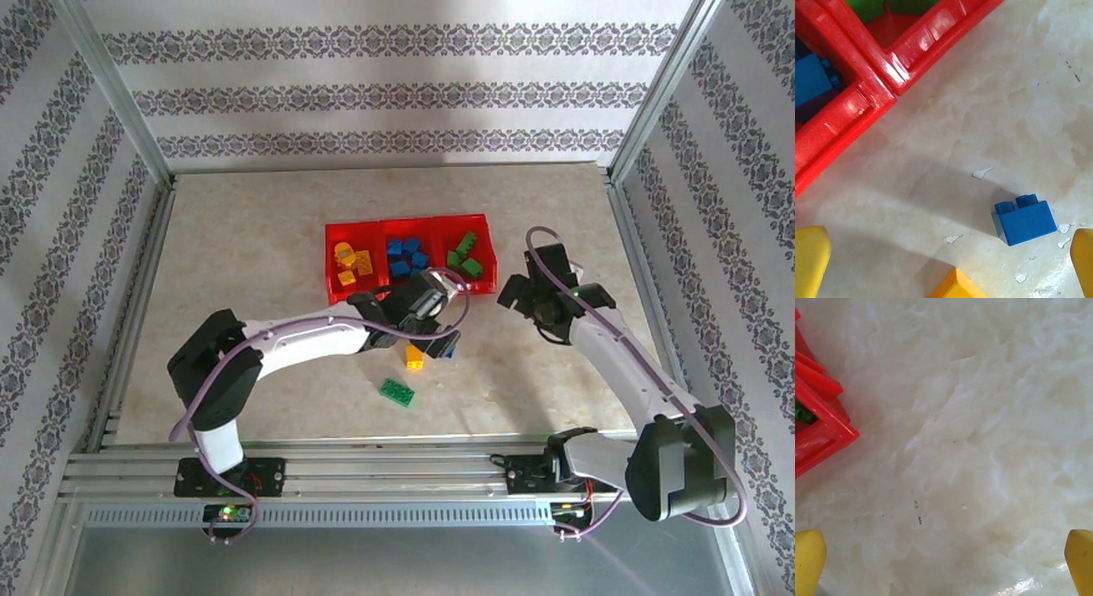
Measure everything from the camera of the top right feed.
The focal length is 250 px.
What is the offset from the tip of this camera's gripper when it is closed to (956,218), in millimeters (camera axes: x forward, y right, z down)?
(86, 7, 16)

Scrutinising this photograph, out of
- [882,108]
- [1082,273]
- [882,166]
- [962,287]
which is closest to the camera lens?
[1082,273]

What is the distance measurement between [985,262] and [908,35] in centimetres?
16.4

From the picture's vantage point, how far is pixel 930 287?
170mm

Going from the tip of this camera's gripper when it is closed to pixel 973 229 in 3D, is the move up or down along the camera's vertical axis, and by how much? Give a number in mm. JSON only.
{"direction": "down", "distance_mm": 24}

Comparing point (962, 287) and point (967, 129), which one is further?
point (967, 129)

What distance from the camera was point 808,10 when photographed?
0.128m

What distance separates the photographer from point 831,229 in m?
0.180

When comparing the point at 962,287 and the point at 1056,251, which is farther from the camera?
the point at 1056,251

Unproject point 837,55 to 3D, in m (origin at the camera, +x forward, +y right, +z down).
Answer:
(0.147, -0.064, -0.056)

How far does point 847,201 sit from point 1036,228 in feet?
0.442

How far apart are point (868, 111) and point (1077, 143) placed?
0.519 ft

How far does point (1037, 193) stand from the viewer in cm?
18.1

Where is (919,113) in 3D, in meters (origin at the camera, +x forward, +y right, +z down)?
(0.197, -0.020, -0.028)

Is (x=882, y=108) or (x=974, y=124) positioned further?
(x=974, y=124)

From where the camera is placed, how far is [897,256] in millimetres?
175

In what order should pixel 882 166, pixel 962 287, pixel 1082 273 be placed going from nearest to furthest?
1. pixel 1082 273
2. pixel 962 287
3. pixel 882 166

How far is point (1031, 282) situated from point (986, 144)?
0.103 meters

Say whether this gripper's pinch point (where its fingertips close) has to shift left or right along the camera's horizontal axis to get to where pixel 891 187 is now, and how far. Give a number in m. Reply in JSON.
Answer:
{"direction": "left", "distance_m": 0.042}

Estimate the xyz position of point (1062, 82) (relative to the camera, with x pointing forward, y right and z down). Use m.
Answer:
(0.199, 0.098, -0.055)

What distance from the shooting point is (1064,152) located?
18.7 centimetres

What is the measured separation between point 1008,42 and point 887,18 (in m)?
0.108

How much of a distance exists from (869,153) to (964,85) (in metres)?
0.093

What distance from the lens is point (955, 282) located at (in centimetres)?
14.2

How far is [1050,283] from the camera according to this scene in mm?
168

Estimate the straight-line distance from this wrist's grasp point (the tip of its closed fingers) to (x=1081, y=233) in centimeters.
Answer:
4.8

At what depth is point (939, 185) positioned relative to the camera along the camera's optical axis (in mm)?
185
